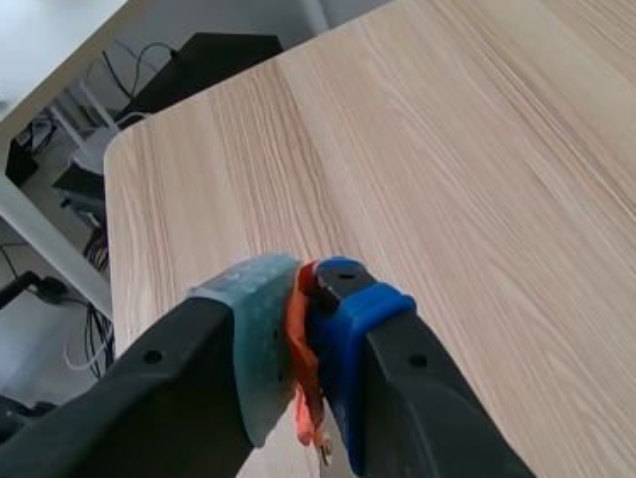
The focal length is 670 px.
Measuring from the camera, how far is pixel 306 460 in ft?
1.328

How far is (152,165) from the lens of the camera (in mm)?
658

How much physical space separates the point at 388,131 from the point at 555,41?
0.164 metres

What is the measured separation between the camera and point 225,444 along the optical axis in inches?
4.02

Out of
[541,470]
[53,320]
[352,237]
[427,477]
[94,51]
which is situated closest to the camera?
[427,477]

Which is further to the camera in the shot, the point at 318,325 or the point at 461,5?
the point at 461,5

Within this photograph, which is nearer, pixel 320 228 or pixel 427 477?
pixel 427 477

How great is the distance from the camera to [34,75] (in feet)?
2.832

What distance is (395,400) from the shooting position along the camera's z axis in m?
0.082

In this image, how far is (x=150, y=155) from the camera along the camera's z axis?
0.669 m

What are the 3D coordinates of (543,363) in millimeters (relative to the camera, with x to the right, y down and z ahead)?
(135, 74, 387)

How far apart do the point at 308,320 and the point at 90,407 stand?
4.9 cm

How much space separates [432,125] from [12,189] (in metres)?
0.555

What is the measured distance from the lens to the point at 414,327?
0.099 m

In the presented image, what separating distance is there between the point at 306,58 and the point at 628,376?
1.478 ft

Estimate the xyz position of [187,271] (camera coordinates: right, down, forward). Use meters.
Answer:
(-0.104, 0.027, 0.549)

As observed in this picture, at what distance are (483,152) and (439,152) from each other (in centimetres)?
3.6

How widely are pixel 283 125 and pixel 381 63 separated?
0.110 m

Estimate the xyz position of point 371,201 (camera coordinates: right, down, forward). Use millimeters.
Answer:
(43, -29, 524)

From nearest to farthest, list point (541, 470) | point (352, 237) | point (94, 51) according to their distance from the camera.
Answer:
point (541, 470), point (352, 237), point (94, 51)

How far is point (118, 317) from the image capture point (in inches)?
21.41

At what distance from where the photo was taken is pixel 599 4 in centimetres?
57.3

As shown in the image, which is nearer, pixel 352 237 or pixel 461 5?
pixel 352 237
